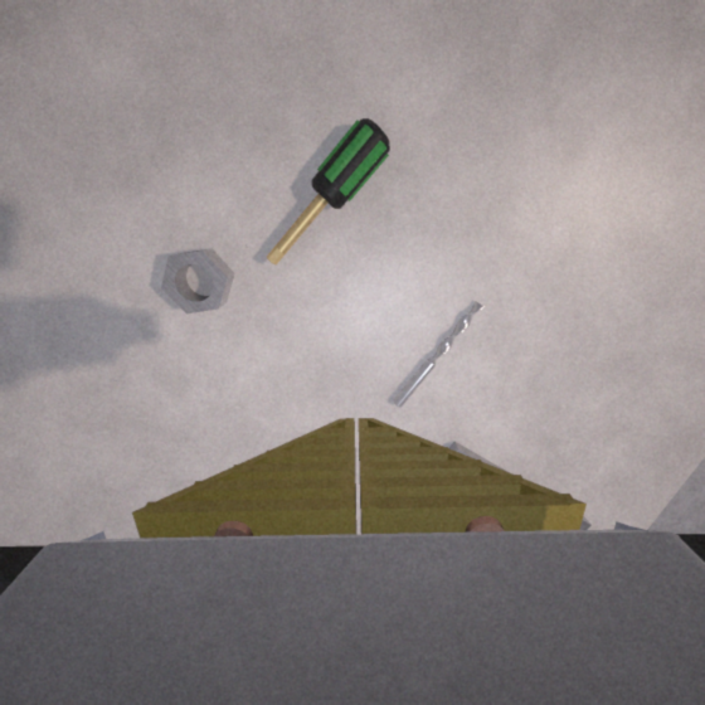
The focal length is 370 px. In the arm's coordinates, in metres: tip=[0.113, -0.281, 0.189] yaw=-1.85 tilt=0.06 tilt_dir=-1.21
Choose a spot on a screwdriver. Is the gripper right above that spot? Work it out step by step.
Screwdriver: at (339, 178)
Where the gripper would land: (342, 297)
Offset right in the picture ≈ 0.001 m
Offset up in the picture ≈ 0.077 m
Picture right, in the arm's axes = (cos(yaw), sin(yaw)) = (cos(-1.85), sin(-1.85)) = (-0.276, -0.961)
Picture up, in the arm's axes = (-sin(yaw), cos(yaw)) = (0.961, -0.276)
Move = offset right · picture right + offset up · picture up = 0.001 · (-0.276, -0.961) + 0.077 · (0.961, -0.276) = (0.074, -0.022) m
Target = tip + move = (0.113, -0.281) + (0.074, -0.022) = (0.187, -0.303) m
Distance to move = √(0.074² + (-0.022)²) = 0.077 m
Lined up (within 0.02 m)? 0.077 ≥ 0.02, so no
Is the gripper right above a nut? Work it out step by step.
Nut: at (183, 288)
Where the gripper would land: (342, 297)
Offset right in the picture ≈ -0.108 m
Offset up in the picture ≈ 0.012 m
Picture right, in the arm's axes = (cos(yaw), sin(yaw)) = (cos(-1.85), sin(-1.85)) = (-0.276, -0.961)
Picture up, in the arm's axes = (-sin(yaw), cos(yaw)) = (0.961, -0.276)
Move = offset right · picture right + offset up · picture up = -0.108 · (-0.276, -0.961) + 0.012 · (0.961, -0.276) = (0.041, 0.100) m
Target = tip + move = (0.113, -0.281) + (0.041, 0.100) = (0.154, -0.181) m
Distance to move = √(0.041² + 0.100²) = 0.108 m
Lined up (within 0.02 m)? 0.108 ≥ 0.02, so no
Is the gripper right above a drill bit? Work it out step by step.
Drill bit: at (432, 361)
Where the gripper would land: (342, 297)
Offset right in the picture ≈ 0.068 m
Offset up in the picture ≈ -0.051 m
Picture right, in the arm's axes = (cos(yaw), sin(yaw)) = (cos(-1.85), sin(-1.85)) = (-0.276, -0.961)
Picture up, in the arm's axes = (-sin(yaw), cos(yaw)) = (0.961, -0.276)
Move = offset right · picture right + offset up · picture up = 0.068 · (-0.276, -0.961) + (-0.051) · (0.961, -0.276) = (-0.068, -0.051) m
Target = tip + move = (0.113, -0.281) + (-0.068, -0.051) = (0.045, -0.332) m
Distance to move = √((-0.068)² + (-0.051)²) = 0.085 m
Lined up (within 0.02 m)? 0.085 ≥ 0.02, so no
